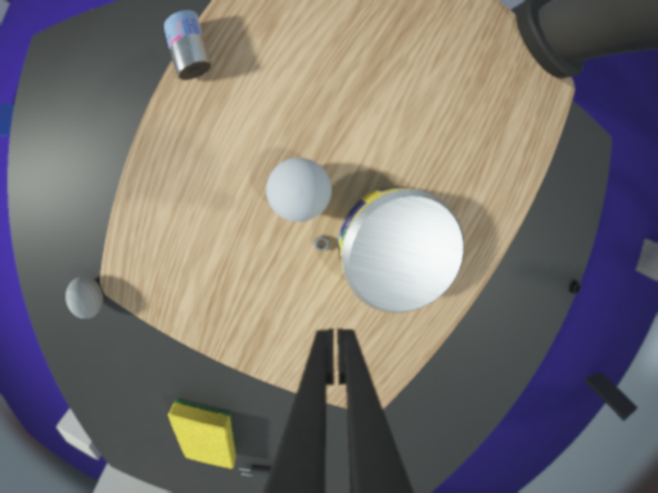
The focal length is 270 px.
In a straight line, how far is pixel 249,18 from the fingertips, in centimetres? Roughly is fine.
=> It's 21 centimetres.
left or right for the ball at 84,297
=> Looks like left.
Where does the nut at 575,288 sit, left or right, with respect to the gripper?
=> Right for the nut at 575,288.
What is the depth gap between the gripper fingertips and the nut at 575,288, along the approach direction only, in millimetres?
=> The nut at 575,288: 109 millimetres.
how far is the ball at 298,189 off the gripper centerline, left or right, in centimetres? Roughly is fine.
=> Something like 2 centimetres left.
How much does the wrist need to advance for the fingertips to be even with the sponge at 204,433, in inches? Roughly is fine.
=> 2 inches in the pointing direction.
